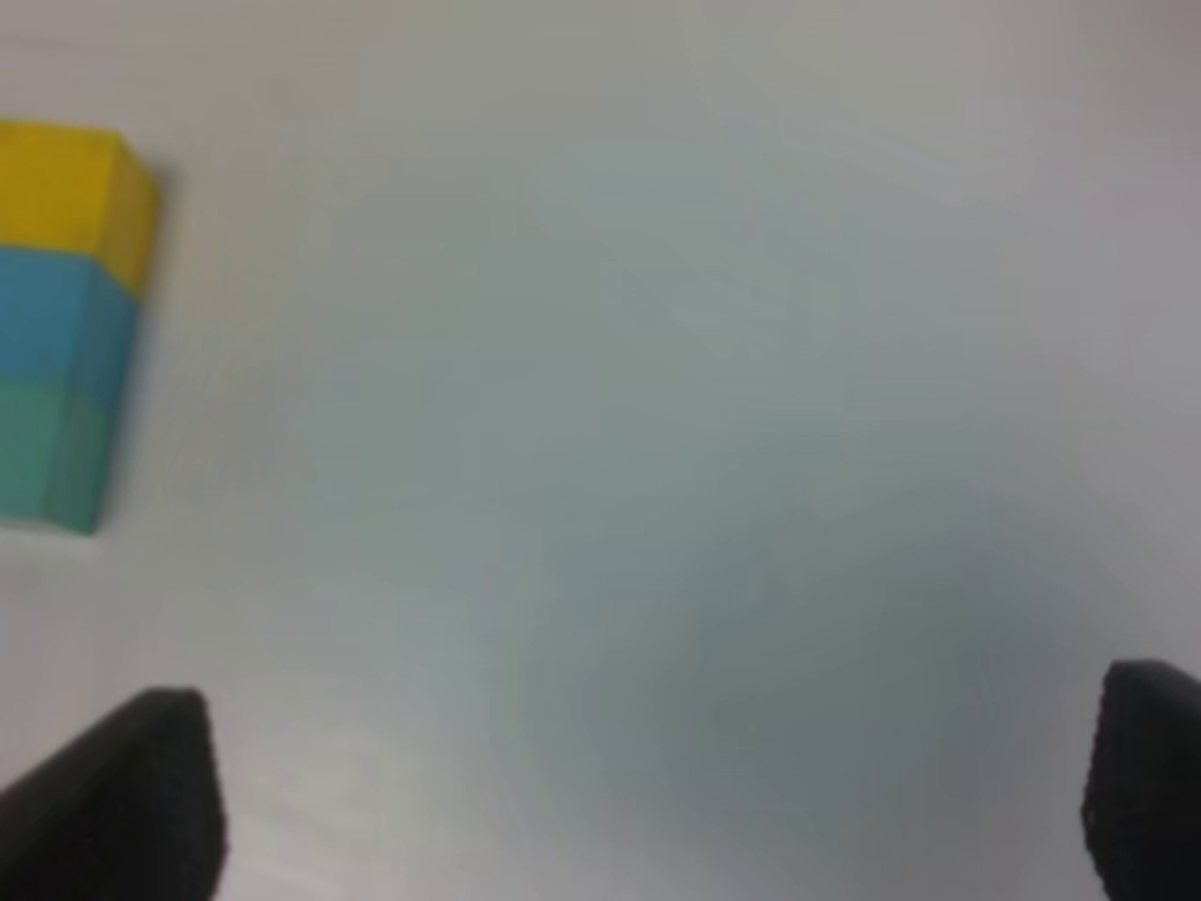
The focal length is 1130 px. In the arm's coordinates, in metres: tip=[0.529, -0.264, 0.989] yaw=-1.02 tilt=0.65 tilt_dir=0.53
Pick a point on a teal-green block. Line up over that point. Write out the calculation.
Teal-green block: pixel (57, 432)
Spot straight below the gripper: (595, 750)
Gap right in the image ≈ -0.160 m
Gap up in the image ≈ 0.091 m
Image right, in the arm's axes = (cos(yaw), sin(yaw)) = (cos(-1.02), sin(-1.02)) = (0.523, -0.852)
Image up, in the arm's axes = (-sin(yaw), cos(yaw)) = (0.852, 0.523)
Move = gap right × image right + gap up × image up = -0.160 × (0.523, -0.852) + 0.091 × (0.852, 0.523) = (-0.006, 0.184) m
Goal = tip + move = (0.529, -0.264) + (-0.006, 0.184) = (0.523, -0.080) m
Length of the move = √((-0.006)² + 0.184²) = 0.184 m
Lined up before the move (within 0.02 m)? 0.184 ≥ 0.02, so no
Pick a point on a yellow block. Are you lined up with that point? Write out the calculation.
Yellow block: pixel (77, 192)
Spot straight below the gripper: (595, 750)
Gap right in the image ≈ -0.160 m
Gap up in the image ≈ 0.168 m
Image right, in the arm's axes = (cos(yaw), sin(yaw)) = (cos(-1.02), sin(-1.02)) = (0.523, -0.852)
Image up, in the arm's axes = (-sin(yaw), cos(yaw)) = (0.852, 0.523)
Move = gap right × image right + gap up × image up = -0.160 × (0.523, -0.852) + 0.168 × (0.852, 0.523) = (0.059, 0.224) m
Goal = tip + move = (0.529, -0.264) + (0.059, 0.224) = (0.588, -0.040) m
Length of the move = √(0.059² + 0.224²) = 0.232 m
Lined up (within 0.02 m)? 0.232 ≥ 0.02, so no
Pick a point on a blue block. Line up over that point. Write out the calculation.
Blue block: pixel (68, 320)
Spot straight below the gripper: (595, 750)
Gap right in the image ≈ -0.160 m
Gap up in the image ≈ 0.126 m
Image right, in the arm's axes = (cos(yaw), sin(yaw)) = (cos(-1.02), sin(-1.02)) = (0.523, -0.852)
Image up, in the arm's axes = (-sin(yaw), cos(yaw)) = (0.852, 0.523)
Move = gap right × image right + gap up × image up = -0.160 × (0.523, -0.852) + 0.126 × (0.852, 0.523) = (0.024, 0.202) m
Goal = tip + move = (0.529, -0.264) + (0.024, 0.202) = (0.553, -0.062) m
Length of the move = √(0.024² + 0.202²) = 0.203 m
Lined up before the move (within 0.02 m)? 0.203 ≥ 0.02, so no
